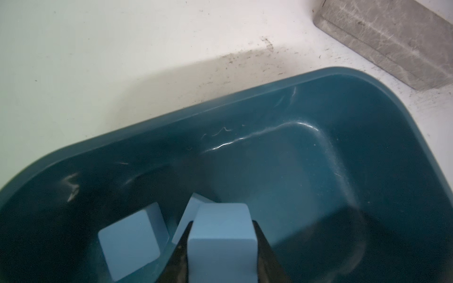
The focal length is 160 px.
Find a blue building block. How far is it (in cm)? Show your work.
Position in the image: (132, 241)
Endpoints: (123, 218), (146, 263)
Span in pixels = √((146 - 123)² + (263 - 218)²) = 51 px
Physical span ≈ 3.0 cm
Depth = focal length · physical span / span in pixels = 160 · 3.0 / 51 = 9.4 cm
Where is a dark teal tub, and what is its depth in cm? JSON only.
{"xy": [309, 146], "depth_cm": 15.9}
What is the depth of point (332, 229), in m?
0.147
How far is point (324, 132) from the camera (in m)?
0.157
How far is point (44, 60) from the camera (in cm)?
14.5
